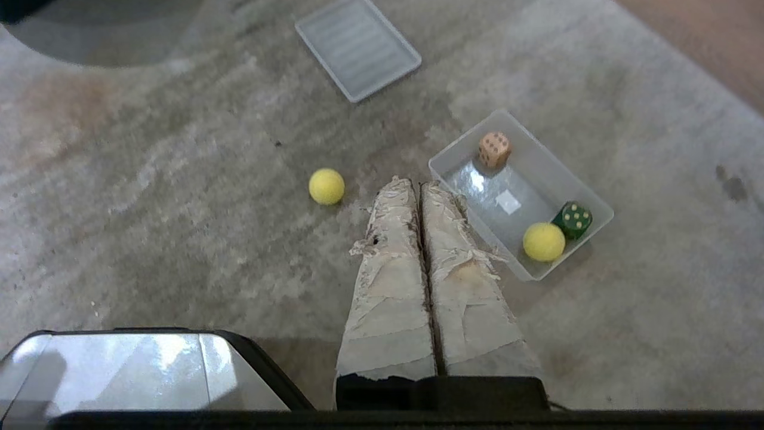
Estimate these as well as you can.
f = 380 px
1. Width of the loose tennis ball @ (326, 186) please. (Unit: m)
0.065 metres, roughly.
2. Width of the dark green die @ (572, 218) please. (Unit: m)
0.053 metres, roughly.
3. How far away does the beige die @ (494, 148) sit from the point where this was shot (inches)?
Roughly 27.3 inches.
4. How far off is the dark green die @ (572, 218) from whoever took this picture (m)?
Approximately 0.634 metres.
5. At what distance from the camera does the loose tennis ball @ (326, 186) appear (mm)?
About 690 millimetres from the camera.
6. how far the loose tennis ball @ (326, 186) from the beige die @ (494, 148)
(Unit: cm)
Estimated: 31.3 centimetres.
